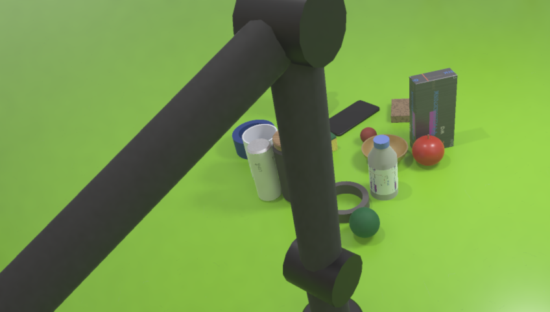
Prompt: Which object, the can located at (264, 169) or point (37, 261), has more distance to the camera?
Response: the can located at (264, 169)

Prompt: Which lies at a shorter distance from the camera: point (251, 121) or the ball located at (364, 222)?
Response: the ball located at (364, 222)

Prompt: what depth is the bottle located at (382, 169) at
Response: 88.2 centimeters

